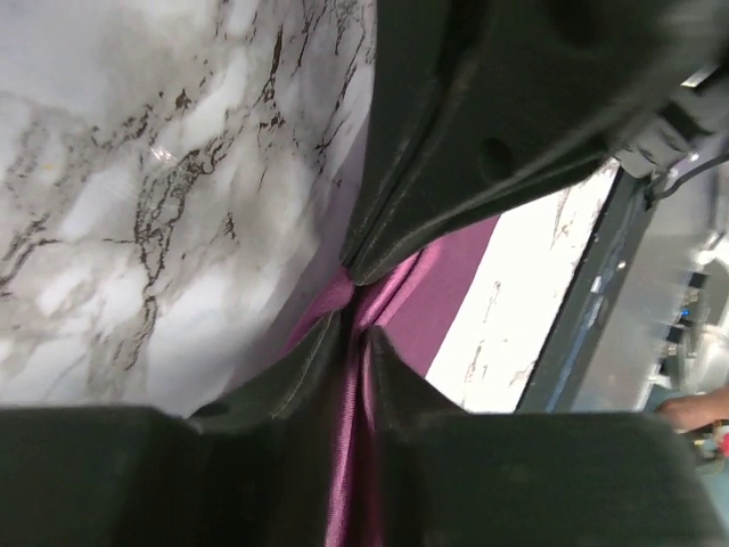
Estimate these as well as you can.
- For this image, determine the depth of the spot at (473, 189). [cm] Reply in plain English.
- The spot at (473, 189) lies at roughly 8.5 centimetres from the camera.
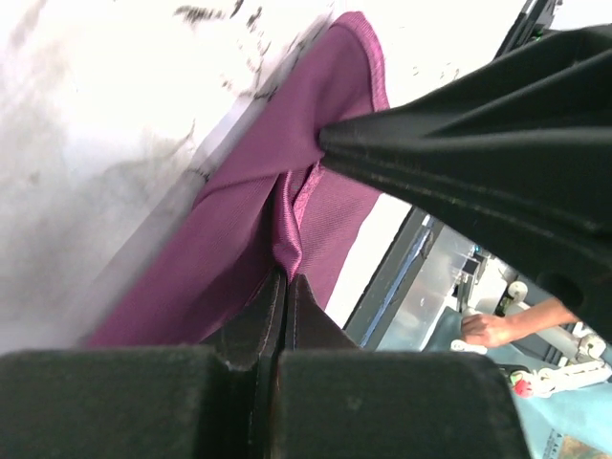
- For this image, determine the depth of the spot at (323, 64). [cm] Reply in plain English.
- The spot at (323, 64) lies at roughly 11.7 centimetres from the camera.
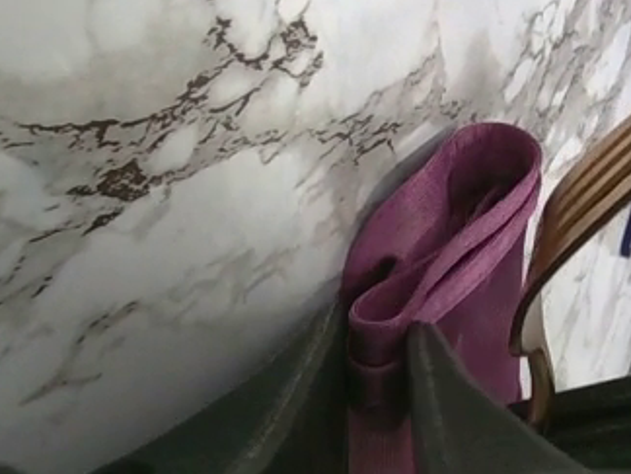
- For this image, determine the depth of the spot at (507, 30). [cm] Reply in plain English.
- The spot at (507, 30) lies at roughly 20.8 centimetres from the camera.
